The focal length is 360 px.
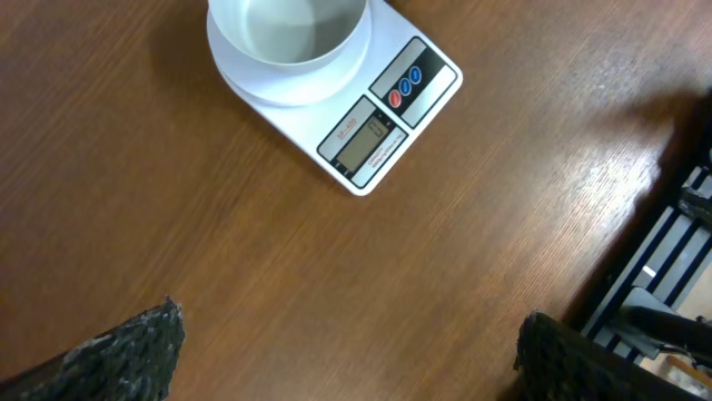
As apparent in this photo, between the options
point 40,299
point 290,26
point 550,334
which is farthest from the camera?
point 40,299

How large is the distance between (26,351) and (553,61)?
0.57 metres

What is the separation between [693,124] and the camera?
353 millimetres

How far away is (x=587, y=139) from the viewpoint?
0.35m

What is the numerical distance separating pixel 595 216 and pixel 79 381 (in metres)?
0.40

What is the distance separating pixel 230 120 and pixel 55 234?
0.647 ft

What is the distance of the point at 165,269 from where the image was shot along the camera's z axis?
0.34 metres

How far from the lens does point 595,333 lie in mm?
323

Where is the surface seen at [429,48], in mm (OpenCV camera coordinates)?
(67, -140, 332)

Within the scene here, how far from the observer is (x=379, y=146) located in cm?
33.0

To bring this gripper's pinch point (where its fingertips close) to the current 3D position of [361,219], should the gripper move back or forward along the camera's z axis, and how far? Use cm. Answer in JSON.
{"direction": "forward", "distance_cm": 24.7}

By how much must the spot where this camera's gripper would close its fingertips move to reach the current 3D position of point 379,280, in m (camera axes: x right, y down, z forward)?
(0.023, 0.041, 0.245)

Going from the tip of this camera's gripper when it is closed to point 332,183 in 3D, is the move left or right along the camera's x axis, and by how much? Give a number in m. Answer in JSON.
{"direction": "left", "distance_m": 0.022}

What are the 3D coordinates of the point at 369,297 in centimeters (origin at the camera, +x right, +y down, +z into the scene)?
(1.2, 9.1, 33.9)

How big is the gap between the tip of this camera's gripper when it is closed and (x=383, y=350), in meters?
0.27

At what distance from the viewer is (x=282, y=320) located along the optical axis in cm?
33.6

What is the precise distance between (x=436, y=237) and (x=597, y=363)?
275 mm

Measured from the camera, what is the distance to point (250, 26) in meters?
0.31

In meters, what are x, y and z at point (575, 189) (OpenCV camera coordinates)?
(0.212, -0.011, 0.348)

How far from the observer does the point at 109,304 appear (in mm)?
335

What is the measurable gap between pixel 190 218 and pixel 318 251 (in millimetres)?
125

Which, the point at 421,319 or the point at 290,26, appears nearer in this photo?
the point at 290,26

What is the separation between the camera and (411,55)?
330 millimetres

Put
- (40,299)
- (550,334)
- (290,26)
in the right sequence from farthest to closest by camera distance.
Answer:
(40,299) → (290,26) → (550,334)

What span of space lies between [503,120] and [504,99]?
0.02 m

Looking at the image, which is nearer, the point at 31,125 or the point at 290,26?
the point at 290,26
